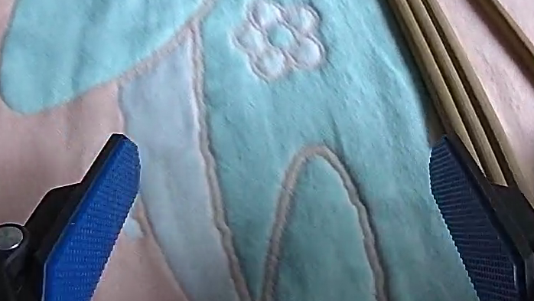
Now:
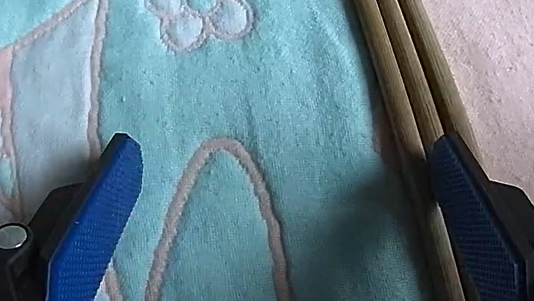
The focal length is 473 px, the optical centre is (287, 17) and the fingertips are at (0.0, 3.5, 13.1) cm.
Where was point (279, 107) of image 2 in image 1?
[356, 119]
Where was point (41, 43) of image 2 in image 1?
[146, 76]
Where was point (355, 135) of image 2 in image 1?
[415, 137]
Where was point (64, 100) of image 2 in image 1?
[176, 123]
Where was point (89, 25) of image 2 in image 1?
[187, 61]
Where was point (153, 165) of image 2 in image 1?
[261, 170]
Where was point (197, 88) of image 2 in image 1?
[289, 107]
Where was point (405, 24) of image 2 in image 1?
[446, 52]
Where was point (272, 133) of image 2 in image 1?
[353, 138]
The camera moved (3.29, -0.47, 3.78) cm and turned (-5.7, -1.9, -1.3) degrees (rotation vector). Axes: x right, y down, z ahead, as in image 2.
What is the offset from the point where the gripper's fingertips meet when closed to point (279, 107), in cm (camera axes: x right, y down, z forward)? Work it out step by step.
Same point in image 1: (356, 119)
Lens distortion: small
Without the rotation = (356, 119) rotated by (5.7, 1.9, 1.3) degrees = (369, 73)
Parallax in x = 369 - 279 = 90 px
Pixels from centre = 369 - 287 = 82 px
Depth = (focal length * move right - pixels from centre * move ahead) / parallax = (473 * 3.29 - 82 * 3.78) / 90 = (1556.17 - 309.96) / 90 = 1246.21 / 90 = 13.8 cm
Right of the camera = (x - centre x) * depth / focal length = (279 - 287) * 13.8 / 473 = -0.2 cm
Down from the camera = (y - centre y) * depth / focal length = (107 - 17) * 13.8 / 473 = 2.6 cm
From the fingertips = (right, down, depth) - fingertips = (-0.2, 2.6, 13.8) - (0.0, 3.5, 13.1) = (-0.2, -0.9, 0.7) cm
Would closing now pinch that exact spot? maybe
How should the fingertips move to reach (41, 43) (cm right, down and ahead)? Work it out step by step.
Same point in image 1: (146, 76)
Lens distortion: too large to triangulate
Estimated depth ~ 14.2 cm
Right of the camera ~ -8.2 cm
Down from the camera ~ 0.9 cm
From the fingertips = (right, down, depth) - fingertips = (-8.2, 0.9, 14.2) - (0.0, 3.5, 13.1) = (-8.2, -2.6, 1.1) cm
Would closing now pinch that exact spot? no
